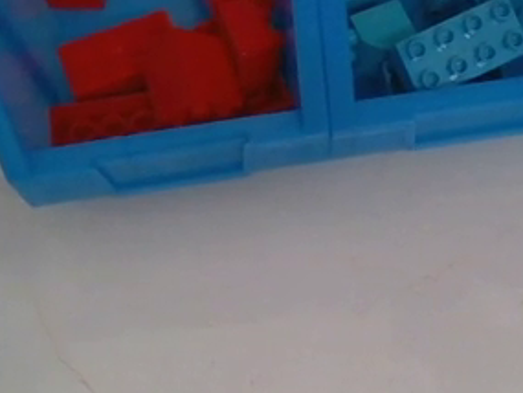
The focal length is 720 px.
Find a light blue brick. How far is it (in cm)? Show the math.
Location: (463, 48)
Endpoints: (403, 77), (519, 21)
Size in pixels = sqrt((519 - 403)**2 + (77 - 21)**2) = 129 px
Physical size ~ 6.6 cm
Depth = focal length * physical size / size in pixels = 720 * 6.6 / 129 = 36.8 cm
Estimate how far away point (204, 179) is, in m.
0.361
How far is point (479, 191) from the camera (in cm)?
39.3
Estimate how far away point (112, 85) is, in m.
0.382
